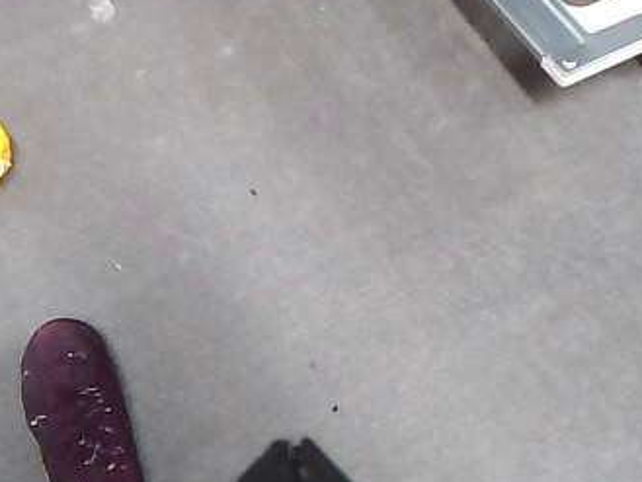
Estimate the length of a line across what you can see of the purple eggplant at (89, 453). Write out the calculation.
True size: about 3.9 cm
Opposite edges: (47, 468), (132, 439)
Apparent size = sqrt((132 - 47)^2 + (468 - 439)^2) = 90 px
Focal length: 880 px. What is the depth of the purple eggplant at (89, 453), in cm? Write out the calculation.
Distance = focal length * true size / apparent size = 880 * 3.9 / 90 = 38.1 cm
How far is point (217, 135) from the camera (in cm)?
51.6
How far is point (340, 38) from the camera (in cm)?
54.4
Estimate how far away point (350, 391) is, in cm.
43.9
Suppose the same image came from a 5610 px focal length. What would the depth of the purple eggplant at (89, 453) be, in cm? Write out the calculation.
Distance = focal length * true size / apparent size = 5610 * 3.9 / 90 = 243.1 cm
